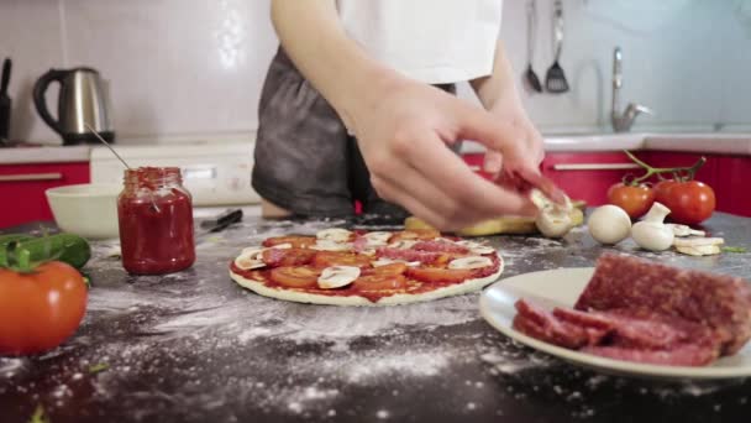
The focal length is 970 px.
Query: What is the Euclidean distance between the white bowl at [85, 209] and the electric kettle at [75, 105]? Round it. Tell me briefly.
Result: The distance from the white bowl at [85, 209] to the electric kettle at [75, 105] is 105 cm.
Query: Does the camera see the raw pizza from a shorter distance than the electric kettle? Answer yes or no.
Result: Yes.
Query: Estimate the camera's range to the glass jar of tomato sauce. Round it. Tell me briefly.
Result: The z-distance from the camera to the glass jar of tomato sauce is 109 cm.
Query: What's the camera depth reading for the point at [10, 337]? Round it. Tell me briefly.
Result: In this image, the depth of the point at [10, 337] is roughly 85 cm.
